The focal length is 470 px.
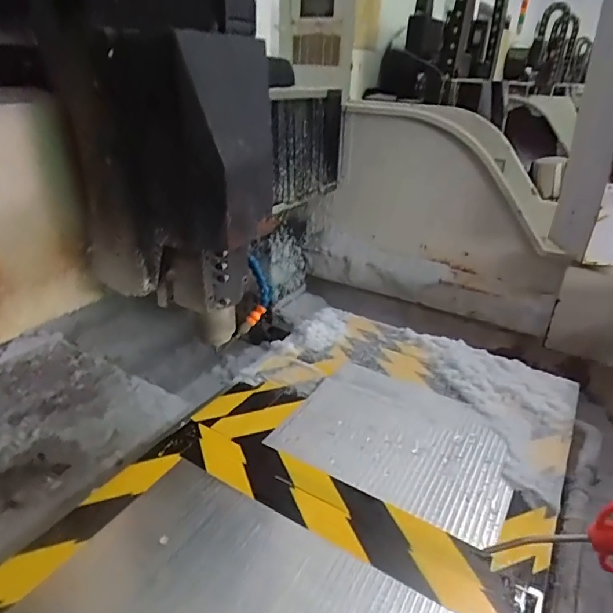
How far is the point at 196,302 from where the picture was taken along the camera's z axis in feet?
2.029

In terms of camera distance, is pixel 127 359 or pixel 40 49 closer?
pixel 40 49

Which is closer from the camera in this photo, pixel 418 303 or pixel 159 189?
pixel 159 189

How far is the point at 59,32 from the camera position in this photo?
48.9 cm

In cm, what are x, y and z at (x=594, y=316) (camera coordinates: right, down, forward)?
(55.9, 1.9, 90.6)

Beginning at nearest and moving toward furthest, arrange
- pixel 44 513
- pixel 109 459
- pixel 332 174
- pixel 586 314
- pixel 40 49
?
pixel 40 49, pixel 44 513, pixel 109 459, pixel 586 314, pixel 332 174

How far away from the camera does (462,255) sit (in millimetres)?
1089

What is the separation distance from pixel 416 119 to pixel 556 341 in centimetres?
55.5

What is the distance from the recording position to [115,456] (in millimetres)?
695

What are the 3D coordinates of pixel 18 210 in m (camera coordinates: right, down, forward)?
(-0.323, -0.108, 0.522)

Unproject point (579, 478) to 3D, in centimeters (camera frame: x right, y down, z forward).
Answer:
(38.4, 24.2, 65.5)

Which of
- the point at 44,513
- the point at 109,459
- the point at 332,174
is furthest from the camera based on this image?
the point at 332,174

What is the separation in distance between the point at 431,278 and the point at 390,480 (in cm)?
61.3

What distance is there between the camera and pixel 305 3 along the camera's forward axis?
5.451 feet

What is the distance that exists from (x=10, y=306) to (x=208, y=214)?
0.819ft

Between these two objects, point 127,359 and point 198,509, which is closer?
point 198,509

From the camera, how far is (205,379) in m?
1.110

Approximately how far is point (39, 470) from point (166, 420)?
7.36 inches

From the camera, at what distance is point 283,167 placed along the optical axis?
0.967m

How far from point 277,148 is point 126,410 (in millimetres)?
577

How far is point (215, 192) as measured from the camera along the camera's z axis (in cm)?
52.3

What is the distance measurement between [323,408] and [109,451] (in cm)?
33.2

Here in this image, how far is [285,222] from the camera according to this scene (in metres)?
1.096
